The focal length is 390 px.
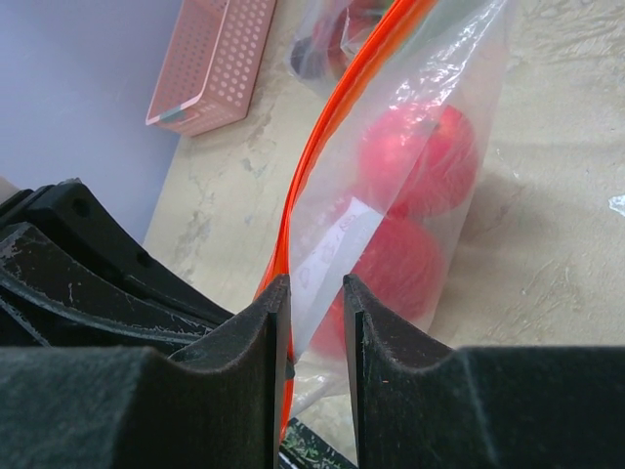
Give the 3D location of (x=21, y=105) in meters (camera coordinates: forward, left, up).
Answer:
(0.633, 0.497, 0.225)

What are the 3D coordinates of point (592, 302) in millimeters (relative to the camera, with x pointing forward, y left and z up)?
(238, -172, -39)

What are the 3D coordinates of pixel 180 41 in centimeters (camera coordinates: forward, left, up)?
(72.1, 26.4, 37.7)

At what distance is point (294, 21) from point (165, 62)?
27.2cm

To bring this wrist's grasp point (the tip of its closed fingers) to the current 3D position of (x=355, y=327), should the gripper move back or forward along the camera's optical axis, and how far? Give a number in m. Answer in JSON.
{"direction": "back", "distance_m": 0.049}

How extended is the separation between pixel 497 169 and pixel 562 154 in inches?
1.77

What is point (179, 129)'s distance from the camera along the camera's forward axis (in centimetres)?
68.6

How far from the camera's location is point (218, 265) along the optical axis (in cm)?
55.2

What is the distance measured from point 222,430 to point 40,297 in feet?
0.34

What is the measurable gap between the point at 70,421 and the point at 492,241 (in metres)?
0.30

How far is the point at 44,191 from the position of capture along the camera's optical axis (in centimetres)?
14.9

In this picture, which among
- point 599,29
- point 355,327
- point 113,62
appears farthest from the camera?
point 113,62

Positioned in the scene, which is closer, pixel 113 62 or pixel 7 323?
pixel 7 323

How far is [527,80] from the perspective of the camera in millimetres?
304

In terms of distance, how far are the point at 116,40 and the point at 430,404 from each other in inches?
34.06

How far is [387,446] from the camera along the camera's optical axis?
69 millimetres

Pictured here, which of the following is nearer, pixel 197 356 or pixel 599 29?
pixel 197 356

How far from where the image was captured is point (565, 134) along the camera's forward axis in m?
0.27

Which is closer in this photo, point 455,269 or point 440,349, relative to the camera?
point 440,349

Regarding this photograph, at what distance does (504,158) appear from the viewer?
301mm

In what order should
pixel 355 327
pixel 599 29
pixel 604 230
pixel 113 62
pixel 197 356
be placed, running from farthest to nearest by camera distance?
pixel 113 62 → pixel 599 29 → pixel 604 230 → pixel 355 327 → pixel 197 356

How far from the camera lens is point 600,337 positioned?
23.0cm

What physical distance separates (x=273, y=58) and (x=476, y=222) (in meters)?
0.45

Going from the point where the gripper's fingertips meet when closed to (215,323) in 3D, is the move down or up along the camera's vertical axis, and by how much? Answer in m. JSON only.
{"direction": "down", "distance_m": 0.021}

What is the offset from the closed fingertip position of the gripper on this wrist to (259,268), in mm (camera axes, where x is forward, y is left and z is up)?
(333, 74, -20)

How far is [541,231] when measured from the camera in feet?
0.88

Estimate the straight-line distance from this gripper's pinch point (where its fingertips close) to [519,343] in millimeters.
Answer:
186
